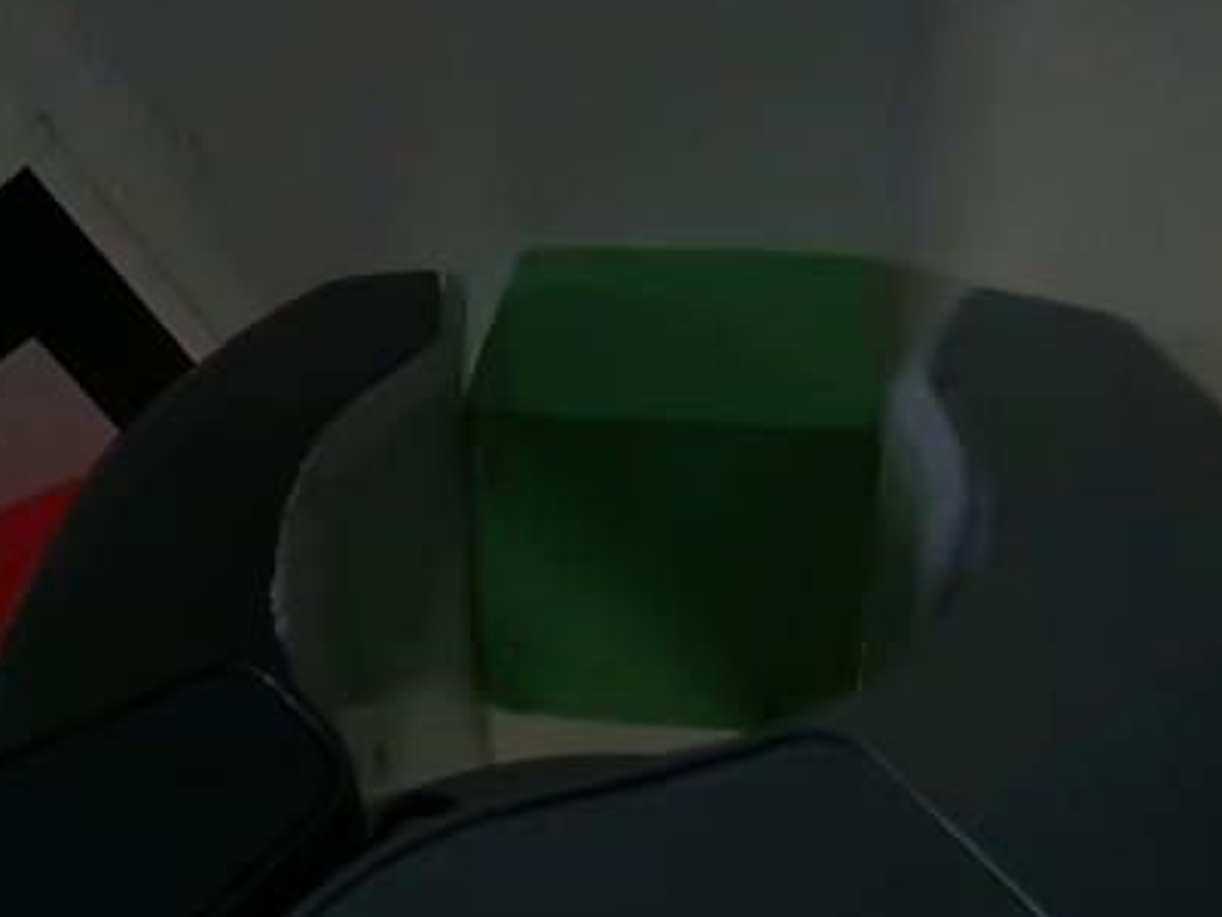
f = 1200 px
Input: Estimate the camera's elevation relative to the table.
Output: 13.5 cm
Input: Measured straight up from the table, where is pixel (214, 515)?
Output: 7.3 cm
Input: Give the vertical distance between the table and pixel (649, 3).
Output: 0.0 cm
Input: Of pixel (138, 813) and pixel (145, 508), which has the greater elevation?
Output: Pixel (138, 813)
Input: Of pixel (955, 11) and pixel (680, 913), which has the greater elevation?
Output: Pixel (680, 913)
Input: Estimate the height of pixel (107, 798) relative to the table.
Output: 9.4 cm
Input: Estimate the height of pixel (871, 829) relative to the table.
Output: 9.3 cm
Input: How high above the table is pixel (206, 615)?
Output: 8.1 cm
